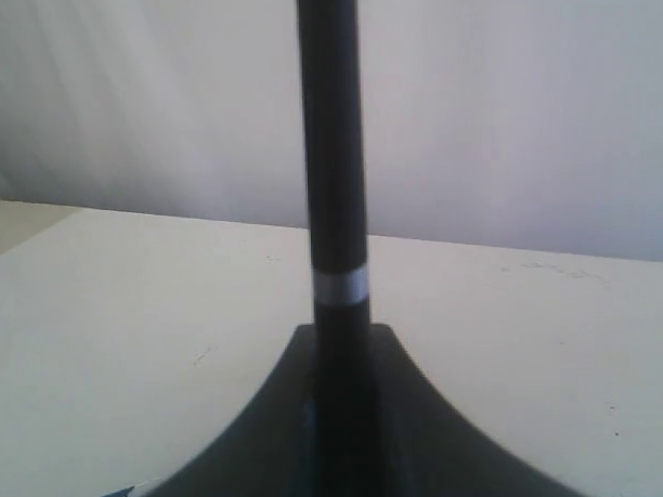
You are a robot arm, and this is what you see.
Q: How far back from the lens is the spot at pixel (489,488), in inches?
A: about 2.5 inches
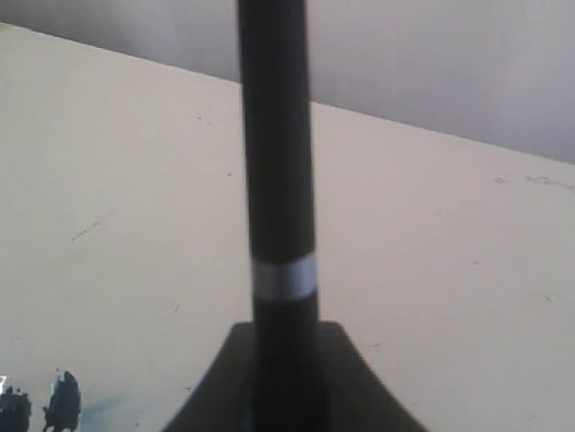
Q: How far back from the lens is the spot at pixel (156,138), in inches?
A: about 25.6 inches
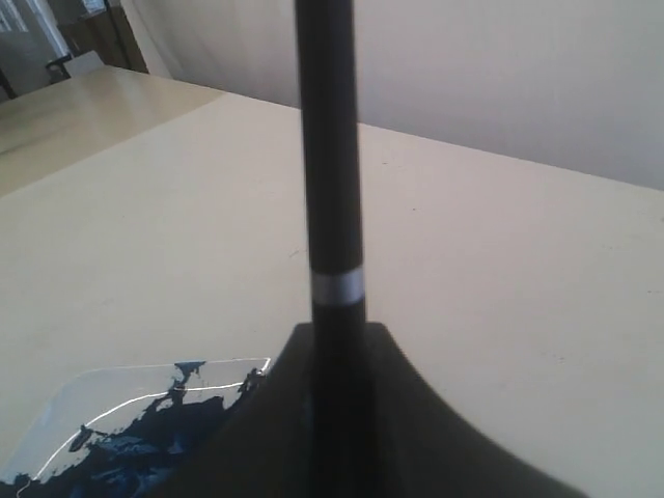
Q: How far back from the lens is the spot at pixel (113,224), in inches?
A: about 29.1 inches
